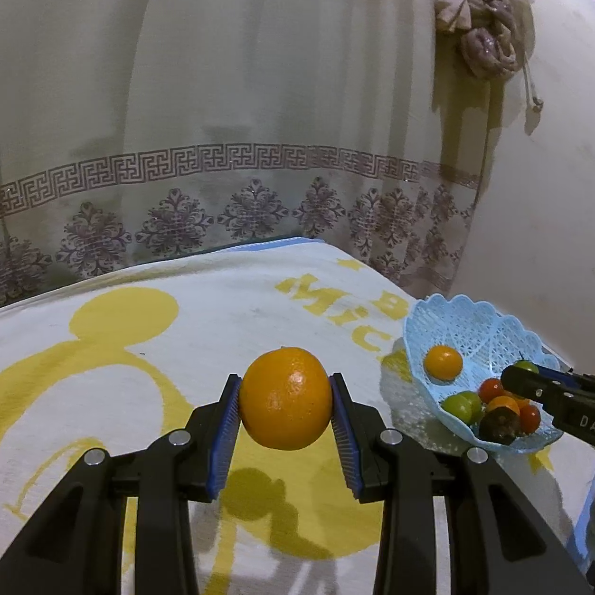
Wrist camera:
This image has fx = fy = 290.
> quick one: does the yellow-printed towel @ column 107, row 361 move right or left to get to the dark fruit @ column 500, row 425? Answer in JSON.
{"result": "right"}
> When the orange @ column 284, row 397 is the comparison point, does the dark fruit @ column 500, row 425 sit farther from the camera or closer to it? Answer in JSON.
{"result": "farther"}
> The yellow-printed towel @ column 107, row 361: which way does the orange @ column 284, row 397 have to move to get there, right or left? Answer in JSON.
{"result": "left"}
> quick depth q: does the light blue lattice basket @ column 490, row 339 need to go farther from the cam or closer to the cam to get to the dark fruit @ column 500, row 425? Answer in JSON.
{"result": "closer"}
